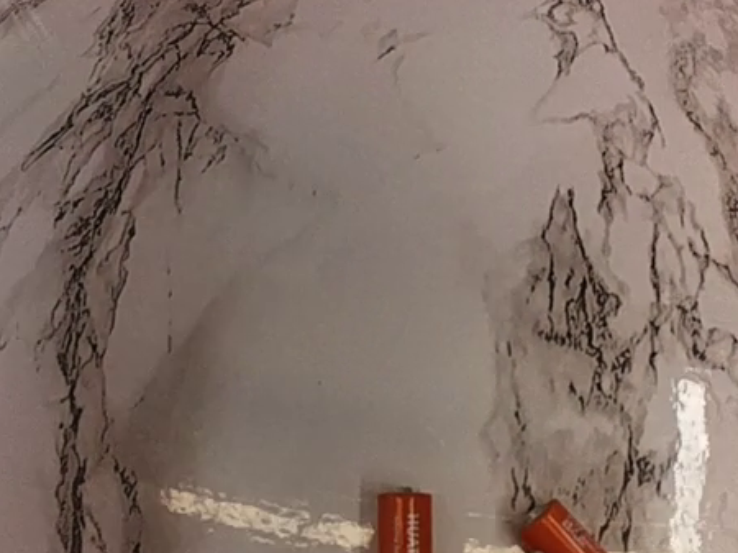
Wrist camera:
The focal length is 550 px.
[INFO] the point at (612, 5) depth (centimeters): 15.6
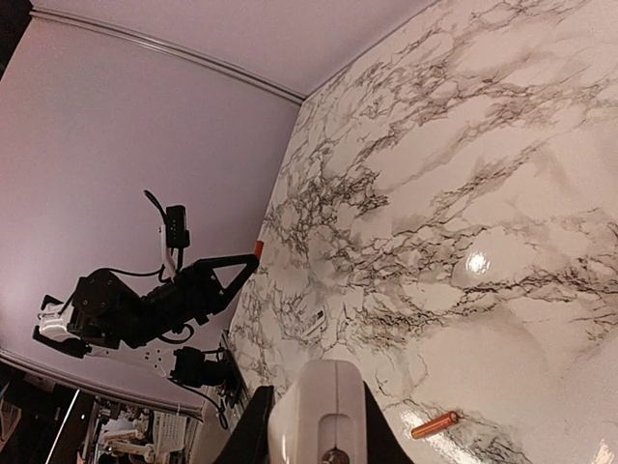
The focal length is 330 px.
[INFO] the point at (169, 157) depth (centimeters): 86.1
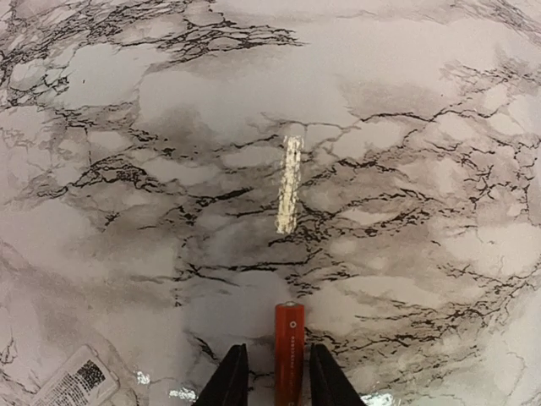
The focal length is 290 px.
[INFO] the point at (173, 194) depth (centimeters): 10.5
